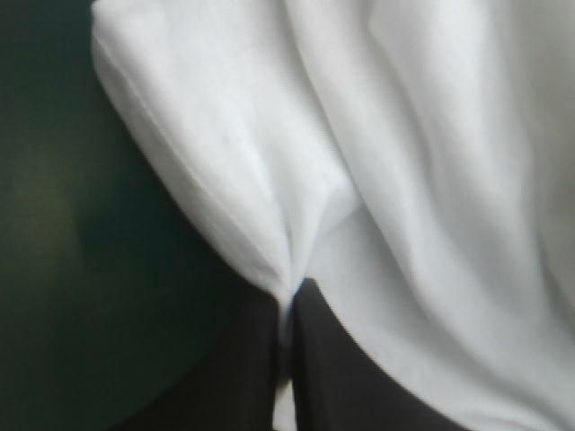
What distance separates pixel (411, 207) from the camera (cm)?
around 12.4 cm
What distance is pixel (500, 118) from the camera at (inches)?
around 4.9 in
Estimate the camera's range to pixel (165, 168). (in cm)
around 11.6 cm
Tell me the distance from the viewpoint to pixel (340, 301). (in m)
around 0.131 m
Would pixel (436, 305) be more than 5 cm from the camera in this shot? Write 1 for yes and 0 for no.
1
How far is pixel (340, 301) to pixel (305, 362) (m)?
around 0.052 m
